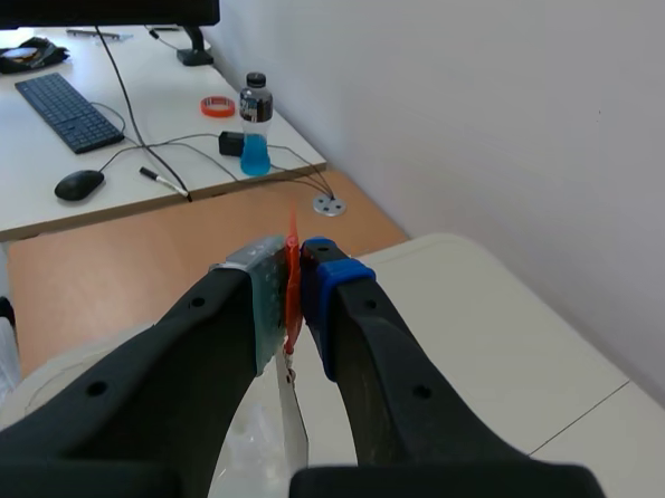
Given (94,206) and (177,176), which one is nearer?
(94,206)

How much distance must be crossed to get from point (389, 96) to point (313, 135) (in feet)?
1.107

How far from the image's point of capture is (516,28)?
58.9 cm

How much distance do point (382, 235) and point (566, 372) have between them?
20.51 inches

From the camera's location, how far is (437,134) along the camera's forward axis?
30.46 inches

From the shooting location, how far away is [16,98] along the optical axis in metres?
1.130

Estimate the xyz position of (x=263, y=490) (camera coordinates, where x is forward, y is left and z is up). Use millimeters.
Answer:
(289, 46, -160)

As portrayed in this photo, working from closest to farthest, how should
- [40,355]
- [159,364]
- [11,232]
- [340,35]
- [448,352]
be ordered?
[159,364] → [448,352] → [40,355] → [11,232] → [340,35]

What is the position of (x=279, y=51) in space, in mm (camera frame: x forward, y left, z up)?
(1174, 142, 534)

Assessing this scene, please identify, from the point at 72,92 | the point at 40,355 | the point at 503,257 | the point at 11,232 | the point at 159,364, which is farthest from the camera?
the point at 72,92

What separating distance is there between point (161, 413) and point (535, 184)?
2.177 ft

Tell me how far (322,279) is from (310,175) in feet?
3.197

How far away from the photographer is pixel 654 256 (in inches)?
20.59

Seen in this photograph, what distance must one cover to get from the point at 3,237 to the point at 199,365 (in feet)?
3.001

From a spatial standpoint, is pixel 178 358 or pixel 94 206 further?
pixel 94 206

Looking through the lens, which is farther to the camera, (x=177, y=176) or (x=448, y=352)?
(x=177, y=176)

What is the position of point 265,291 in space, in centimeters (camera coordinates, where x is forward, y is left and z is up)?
(11.1, 1.7, -1.1)

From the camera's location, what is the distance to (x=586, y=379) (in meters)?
0.447

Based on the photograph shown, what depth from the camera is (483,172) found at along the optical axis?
28.01 inches

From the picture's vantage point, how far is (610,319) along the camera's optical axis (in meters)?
0.596

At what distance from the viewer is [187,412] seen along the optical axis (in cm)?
7.9

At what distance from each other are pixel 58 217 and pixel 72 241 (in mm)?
70

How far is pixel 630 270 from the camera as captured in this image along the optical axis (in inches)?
21.73
